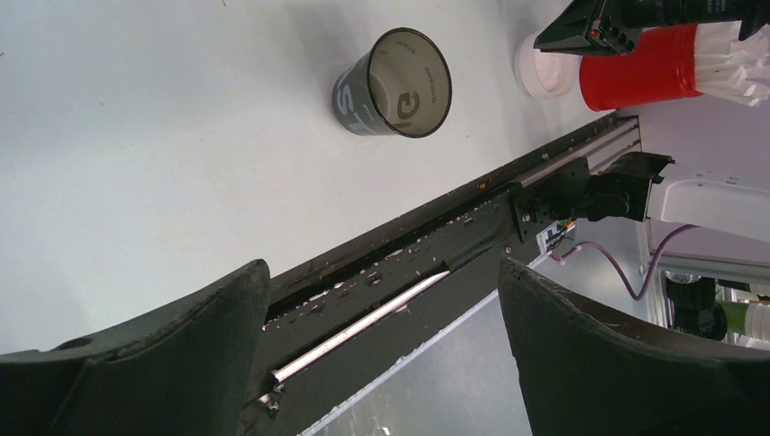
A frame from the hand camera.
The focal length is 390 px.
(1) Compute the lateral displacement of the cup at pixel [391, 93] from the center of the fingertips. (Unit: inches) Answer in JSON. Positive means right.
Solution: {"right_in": 0.3}
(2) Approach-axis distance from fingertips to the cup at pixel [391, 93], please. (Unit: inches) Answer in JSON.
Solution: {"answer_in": 10.6}
